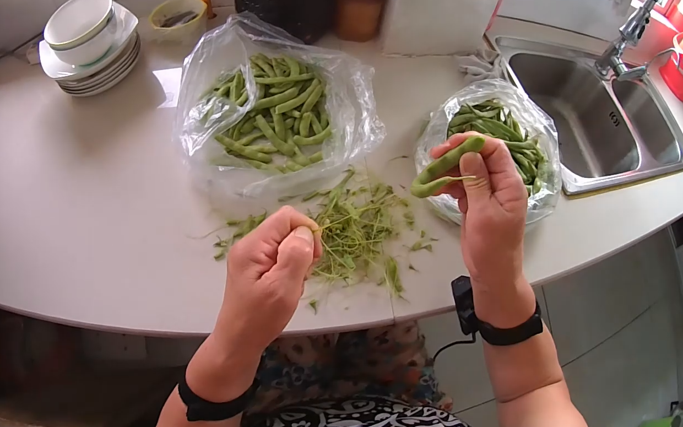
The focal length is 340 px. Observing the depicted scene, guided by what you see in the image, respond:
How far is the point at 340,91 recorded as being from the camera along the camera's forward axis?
0.424 metres

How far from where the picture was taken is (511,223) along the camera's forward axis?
24.6 centimetres

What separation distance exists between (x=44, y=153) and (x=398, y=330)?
2.307ft

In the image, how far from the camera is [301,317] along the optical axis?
1.180ft

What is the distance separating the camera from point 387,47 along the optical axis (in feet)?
1.740

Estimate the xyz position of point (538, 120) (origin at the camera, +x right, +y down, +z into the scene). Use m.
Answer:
(0.311, -0.131, 0.452)

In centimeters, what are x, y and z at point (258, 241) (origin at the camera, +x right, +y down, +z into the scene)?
(-5.8, 2.1, 23.5)

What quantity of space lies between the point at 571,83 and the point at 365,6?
2.166ft

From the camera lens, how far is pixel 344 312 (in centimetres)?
36.7

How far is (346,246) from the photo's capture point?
1.272ft

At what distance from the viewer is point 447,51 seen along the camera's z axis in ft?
1.770

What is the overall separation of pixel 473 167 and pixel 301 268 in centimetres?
15.7

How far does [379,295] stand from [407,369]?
23.6 centimetres

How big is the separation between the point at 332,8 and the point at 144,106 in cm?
35.9

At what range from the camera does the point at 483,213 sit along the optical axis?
252 millimetres

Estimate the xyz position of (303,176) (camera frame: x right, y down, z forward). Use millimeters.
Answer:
(-42, -41, 374)

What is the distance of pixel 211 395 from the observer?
240 millimetres
